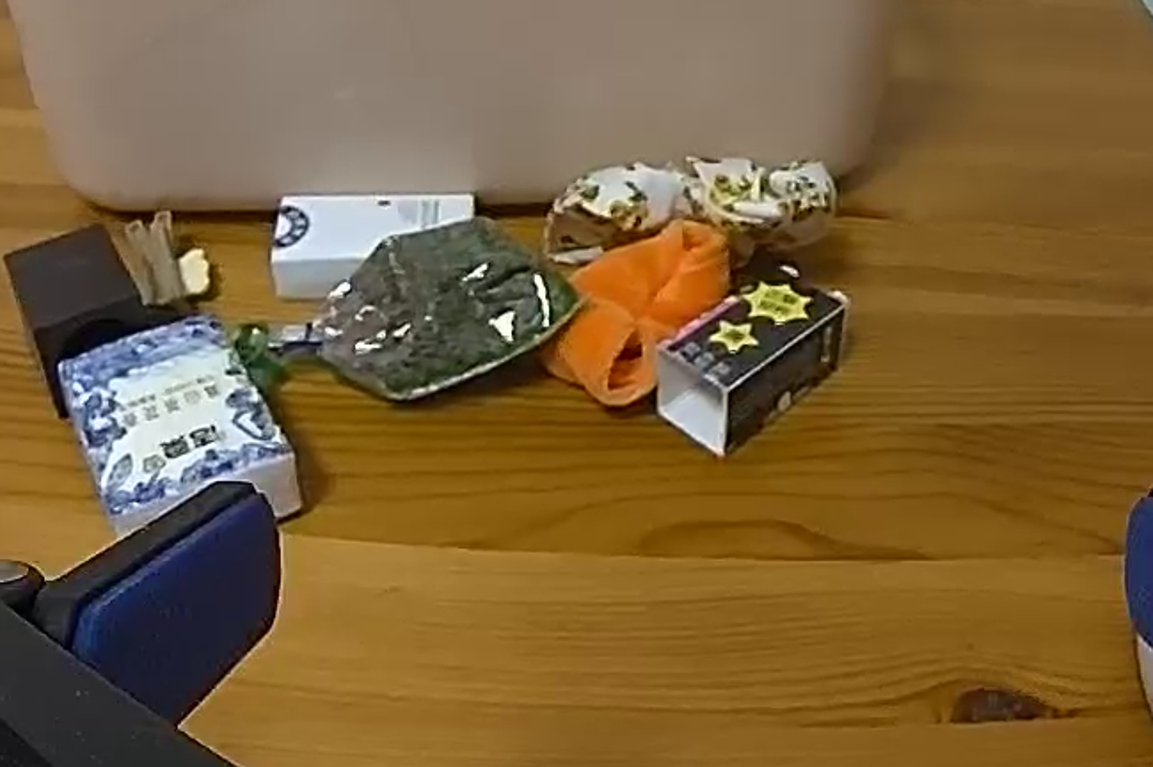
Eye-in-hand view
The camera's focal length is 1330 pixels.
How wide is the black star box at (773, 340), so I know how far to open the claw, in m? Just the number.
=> 0.032
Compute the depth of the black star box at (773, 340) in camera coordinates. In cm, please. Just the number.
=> 34.0
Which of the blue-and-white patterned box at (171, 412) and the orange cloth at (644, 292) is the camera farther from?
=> orange cloth
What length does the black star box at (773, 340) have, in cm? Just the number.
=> 5.6
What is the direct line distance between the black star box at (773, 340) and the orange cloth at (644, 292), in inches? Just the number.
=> 1.5
